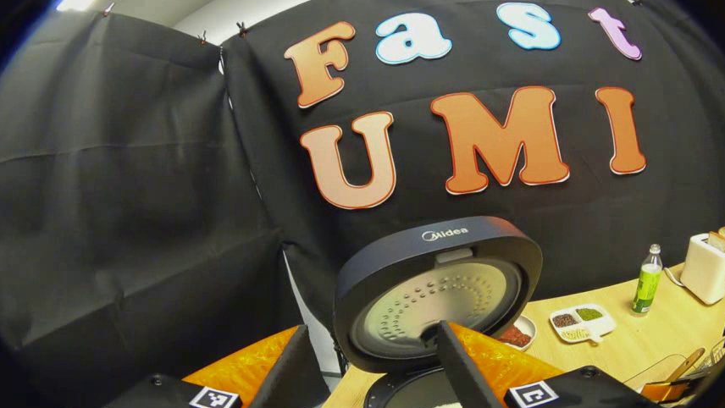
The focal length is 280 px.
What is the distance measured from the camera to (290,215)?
101.7 cm

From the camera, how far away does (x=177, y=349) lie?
0.460 meters

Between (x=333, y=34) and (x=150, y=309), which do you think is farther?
(x=333, y=34)

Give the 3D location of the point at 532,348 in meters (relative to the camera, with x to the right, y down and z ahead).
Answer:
(0.388, 0.369, 0.443)

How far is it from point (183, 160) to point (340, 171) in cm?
51.2

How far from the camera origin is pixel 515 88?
60.7 centimetres

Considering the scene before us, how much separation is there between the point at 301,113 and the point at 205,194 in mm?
453

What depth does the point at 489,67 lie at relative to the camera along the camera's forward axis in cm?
62.1

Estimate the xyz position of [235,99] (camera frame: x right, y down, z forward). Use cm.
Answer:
(-53.0, -50.2, 97.1)

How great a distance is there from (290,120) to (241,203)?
0.384 metres

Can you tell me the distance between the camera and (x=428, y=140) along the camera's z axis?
73.7cm

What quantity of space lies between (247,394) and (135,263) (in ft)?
2.009

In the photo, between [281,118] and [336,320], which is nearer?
[336,320]

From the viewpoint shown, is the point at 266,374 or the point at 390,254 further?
the point at 390,254

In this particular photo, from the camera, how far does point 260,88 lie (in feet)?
3.197

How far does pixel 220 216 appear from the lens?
2.563 ft

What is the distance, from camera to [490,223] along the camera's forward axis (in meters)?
0.222

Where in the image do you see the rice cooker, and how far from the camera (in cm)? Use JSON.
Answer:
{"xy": [437, 302], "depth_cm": 26.6}
